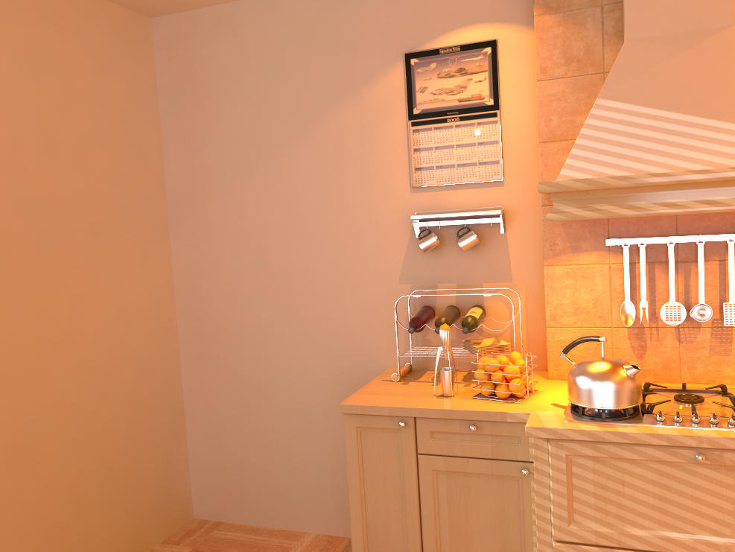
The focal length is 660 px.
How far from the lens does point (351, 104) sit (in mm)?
3095

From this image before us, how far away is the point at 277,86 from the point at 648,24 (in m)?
1.69

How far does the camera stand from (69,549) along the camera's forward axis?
111 inches

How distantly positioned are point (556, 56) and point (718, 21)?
0.59m

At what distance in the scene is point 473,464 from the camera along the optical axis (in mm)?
2439

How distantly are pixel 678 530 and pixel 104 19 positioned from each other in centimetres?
317

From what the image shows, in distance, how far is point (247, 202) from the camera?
3341 millimetres

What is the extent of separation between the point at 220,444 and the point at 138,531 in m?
0.58

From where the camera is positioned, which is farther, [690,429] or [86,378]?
[86,378]

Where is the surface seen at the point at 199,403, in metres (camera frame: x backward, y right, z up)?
(-3.57, -0.91, -0.69)

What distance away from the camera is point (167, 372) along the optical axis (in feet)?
11.4

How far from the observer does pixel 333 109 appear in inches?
123

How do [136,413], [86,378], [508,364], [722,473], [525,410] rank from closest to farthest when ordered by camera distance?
[722,473] → [525,410] → [508,364] → [86,378] → [136,413]

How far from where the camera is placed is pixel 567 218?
2.16 meters

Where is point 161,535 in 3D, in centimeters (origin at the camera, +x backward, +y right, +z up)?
(-340, -106, -134)

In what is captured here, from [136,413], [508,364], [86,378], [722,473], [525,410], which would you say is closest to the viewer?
[722,473]

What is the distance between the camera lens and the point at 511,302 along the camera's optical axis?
267 cm

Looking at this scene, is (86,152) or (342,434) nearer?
(86,152)

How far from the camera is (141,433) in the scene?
10.8 feet

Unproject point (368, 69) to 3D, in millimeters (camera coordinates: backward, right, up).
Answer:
(-3049, 3, 954)

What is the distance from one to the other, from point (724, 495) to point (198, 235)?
2601mm

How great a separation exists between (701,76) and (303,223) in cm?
182

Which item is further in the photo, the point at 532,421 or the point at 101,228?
the point at 101,228
